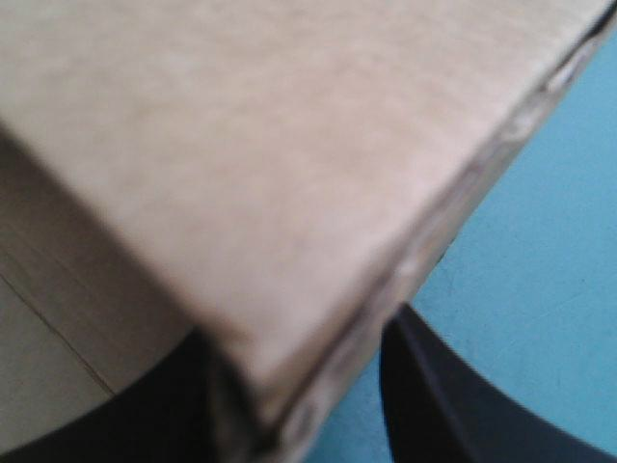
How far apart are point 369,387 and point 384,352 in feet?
0.378

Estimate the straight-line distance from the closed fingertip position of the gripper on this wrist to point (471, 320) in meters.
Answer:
0.139

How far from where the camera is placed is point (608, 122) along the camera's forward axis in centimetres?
30.1

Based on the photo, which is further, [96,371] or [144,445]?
[96,371]

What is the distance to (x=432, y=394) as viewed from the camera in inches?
3.10

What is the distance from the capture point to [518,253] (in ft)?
0.833

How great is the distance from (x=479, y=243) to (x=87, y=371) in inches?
7.97

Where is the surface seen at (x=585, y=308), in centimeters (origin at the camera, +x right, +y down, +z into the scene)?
(13.9, 5.0, 24.1)

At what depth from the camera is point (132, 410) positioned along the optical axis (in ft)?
0.235

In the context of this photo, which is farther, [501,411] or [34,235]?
[34,235]

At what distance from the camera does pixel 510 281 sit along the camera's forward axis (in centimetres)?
24.6

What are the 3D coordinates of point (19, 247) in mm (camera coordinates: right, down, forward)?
(-146, 19, 245)

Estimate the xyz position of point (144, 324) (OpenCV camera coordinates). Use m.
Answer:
(-0.078, 0.055, 0.228)

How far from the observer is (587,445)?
0.065m

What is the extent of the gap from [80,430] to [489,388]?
6.4cm

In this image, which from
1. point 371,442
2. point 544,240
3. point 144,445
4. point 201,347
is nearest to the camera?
point 144,445

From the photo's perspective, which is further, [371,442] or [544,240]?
[544,240]

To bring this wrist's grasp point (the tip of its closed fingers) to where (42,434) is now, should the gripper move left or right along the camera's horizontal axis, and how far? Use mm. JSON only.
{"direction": "left", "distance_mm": 114}

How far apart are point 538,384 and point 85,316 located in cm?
21.5

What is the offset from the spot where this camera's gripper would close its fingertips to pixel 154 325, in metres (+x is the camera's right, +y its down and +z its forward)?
(-0.074, 0.023, 0.106)

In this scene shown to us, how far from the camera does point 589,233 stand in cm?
26.2

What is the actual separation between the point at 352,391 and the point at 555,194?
16.1 cm

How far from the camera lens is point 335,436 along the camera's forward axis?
207mm

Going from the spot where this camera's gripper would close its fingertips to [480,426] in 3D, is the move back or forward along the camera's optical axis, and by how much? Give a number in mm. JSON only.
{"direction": "back", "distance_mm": 53}

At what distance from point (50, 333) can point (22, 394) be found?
2.7 centimetres

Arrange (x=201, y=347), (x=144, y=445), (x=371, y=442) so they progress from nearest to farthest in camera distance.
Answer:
(x=144, y=445)
(x=201, y=347)
(x=371, y=442)

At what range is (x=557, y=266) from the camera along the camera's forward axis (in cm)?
25.1
